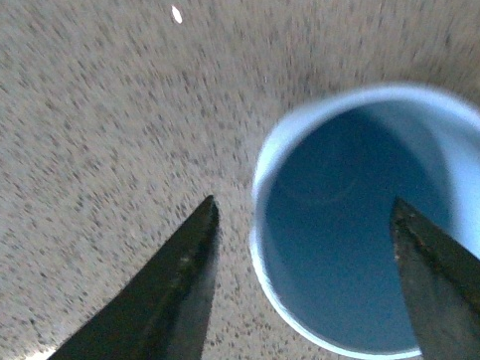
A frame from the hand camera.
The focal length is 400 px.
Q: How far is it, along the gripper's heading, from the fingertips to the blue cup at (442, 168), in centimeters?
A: 2.7 centimeters
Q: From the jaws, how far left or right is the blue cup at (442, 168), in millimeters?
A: 50 millimeters right
